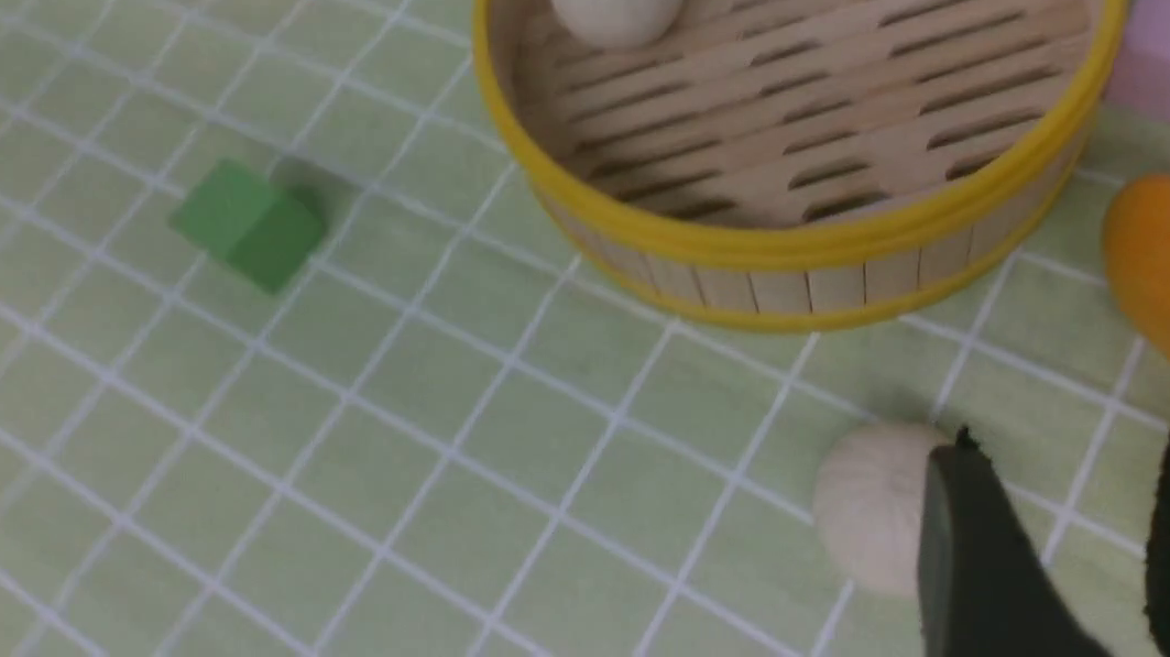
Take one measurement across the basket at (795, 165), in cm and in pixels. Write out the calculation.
Real size ≈ 19.6 cm
Edge pixels: (485, 97), (1096, 97)
Size in the image = 1096 - 485 = 611 px
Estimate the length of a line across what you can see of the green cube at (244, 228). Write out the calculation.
Real size ≈ 3.4 cm
Edge pixels: (222, 262), (274, 186)
Size in the image = √((274 - 222)² + (262 - 186)²) = 92 px
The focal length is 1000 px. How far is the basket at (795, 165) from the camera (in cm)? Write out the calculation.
Distance from the camera = focal length × real size / size in the image = 1000 × 19.6 / 611 = 32.1 cm
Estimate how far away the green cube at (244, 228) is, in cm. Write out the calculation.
Distance from the camera = focal length × real size / size in the image = 1000 × 3.4 / 92 = 37.0 cm
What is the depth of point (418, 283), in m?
0.390
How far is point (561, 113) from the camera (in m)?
0.378
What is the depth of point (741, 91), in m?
0.364
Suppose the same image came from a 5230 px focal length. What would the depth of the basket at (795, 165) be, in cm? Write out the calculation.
Distance from the camera = focal length × real size / size in the image = 5230 × 19.6 / 611 = 167.8 cm
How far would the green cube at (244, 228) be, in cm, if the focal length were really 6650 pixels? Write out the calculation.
Distance from the camera = focal length × real size / size in the image = 6650 × 3.4 / 92 = 245.8 cm
